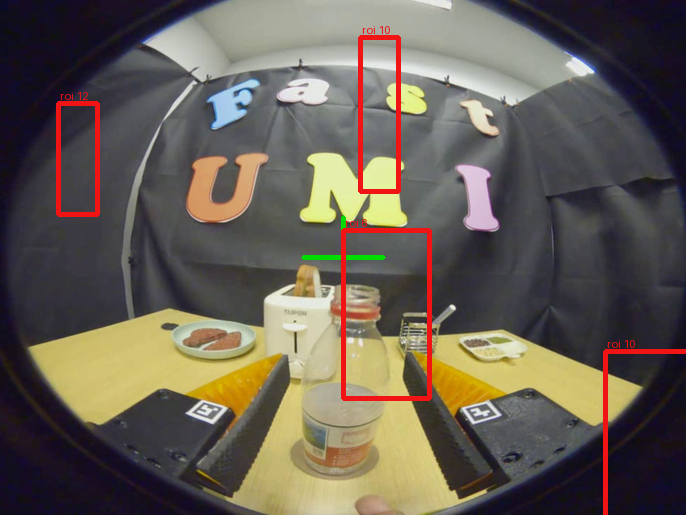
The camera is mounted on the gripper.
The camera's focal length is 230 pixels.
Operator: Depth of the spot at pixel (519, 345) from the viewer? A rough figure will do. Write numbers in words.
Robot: Forty-two centimetres
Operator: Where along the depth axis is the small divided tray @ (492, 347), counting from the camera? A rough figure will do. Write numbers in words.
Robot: Forty-five centimetres
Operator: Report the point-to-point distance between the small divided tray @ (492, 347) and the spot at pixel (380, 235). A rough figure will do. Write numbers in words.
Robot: Forty-nine centimetres
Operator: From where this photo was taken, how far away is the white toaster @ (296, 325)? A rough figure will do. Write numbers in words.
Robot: Thirty-four centimetres
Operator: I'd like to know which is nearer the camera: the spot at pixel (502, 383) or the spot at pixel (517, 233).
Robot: The spot at pixel (502, 383)
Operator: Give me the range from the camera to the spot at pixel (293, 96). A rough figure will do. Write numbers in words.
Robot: Seventy-seven centimetres
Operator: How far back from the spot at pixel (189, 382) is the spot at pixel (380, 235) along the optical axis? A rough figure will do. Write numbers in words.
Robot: Forty-five centimetres
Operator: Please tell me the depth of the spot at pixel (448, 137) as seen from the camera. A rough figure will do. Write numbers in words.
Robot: Seventy-seven centimetres
